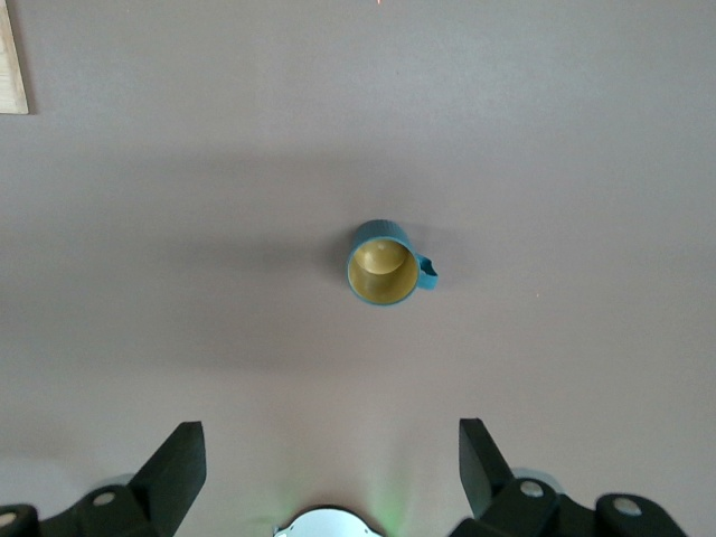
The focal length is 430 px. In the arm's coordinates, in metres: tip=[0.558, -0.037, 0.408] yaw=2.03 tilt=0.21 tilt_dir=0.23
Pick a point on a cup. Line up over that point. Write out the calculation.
Cup: at (387, 264)
Where the gripper would land: (364, 215)
Offset right in the image: about 0.030 m
Offset up in the image: about -0.065 m
Image right, in the arm's axes = (cos(yaw), sin(yaw)) = (cos(2.03), sin(2.03)) = (-0.443, 0.896)
Image up, in the arm's axes = (-sin(yaw), cos(yaw)) = (-0.896, -0.443)
Move = offset right * image right + offset up * image up = 0.030 * (-0.443, 0.896) + (-0.065) * (-0.896, -0.443) = (0.045, 0.056) m
Target = tip + move = (0.558, -0.037) + (0.045, 0.056) = (0.603, 0.019) m
Distance to move = sqrt(0.045^2 + 0.056^2) = 0.072 m
Already lined up (within 0.02 m)? 0.072 >= 0.02, so no
